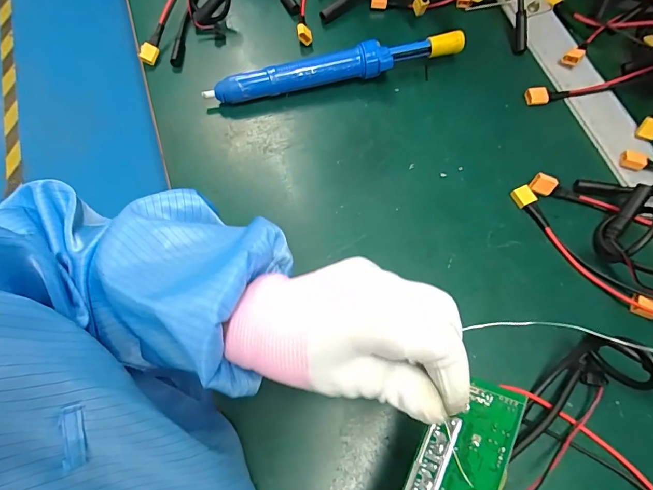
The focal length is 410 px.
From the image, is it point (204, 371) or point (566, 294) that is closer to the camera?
point (204, 371)

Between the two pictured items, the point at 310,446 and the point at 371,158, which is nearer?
the point at 310,446

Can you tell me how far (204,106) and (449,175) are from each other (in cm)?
25.4

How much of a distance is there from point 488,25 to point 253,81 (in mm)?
278

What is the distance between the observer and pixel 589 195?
1.296 ft

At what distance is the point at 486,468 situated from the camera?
0.731ft

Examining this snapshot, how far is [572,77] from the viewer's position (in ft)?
1.480

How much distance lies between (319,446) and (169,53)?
0.425 metres

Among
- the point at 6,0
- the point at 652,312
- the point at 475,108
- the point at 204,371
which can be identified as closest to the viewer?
the point at 204,371

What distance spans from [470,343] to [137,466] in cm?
25.5

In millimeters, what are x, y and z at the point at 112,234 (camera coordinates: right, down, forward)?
(-137, -7, 250)

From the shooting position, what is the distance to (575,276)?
0.364 meters

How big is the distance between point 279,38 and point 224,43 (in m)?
0.062

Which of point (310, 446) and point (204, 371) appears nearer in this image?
point (204, 371)

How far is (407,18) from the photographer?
0.484 m

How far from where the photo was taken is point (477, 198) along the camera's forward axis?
0.391m

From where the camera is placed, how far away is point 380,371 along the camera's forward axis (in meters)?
0.206

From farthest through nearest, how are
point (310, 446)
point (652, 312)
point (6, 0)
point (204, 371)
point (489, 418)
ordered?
point (6, 0) → point (652, 312) → point (310, 446) → point (489, 418) → point (204, 371)

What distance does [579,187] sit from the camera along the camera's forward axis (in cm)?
39.4

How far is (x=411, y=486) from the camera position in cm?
23.2

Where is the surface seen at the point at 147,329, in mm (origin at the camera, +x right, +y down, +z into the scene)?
(-106, 50, 230)

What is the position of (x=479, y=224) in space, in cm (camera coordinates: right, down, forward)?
(13.5, -1.7, 37.9)

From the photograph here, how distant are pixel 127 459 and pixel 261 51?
1.373 ft
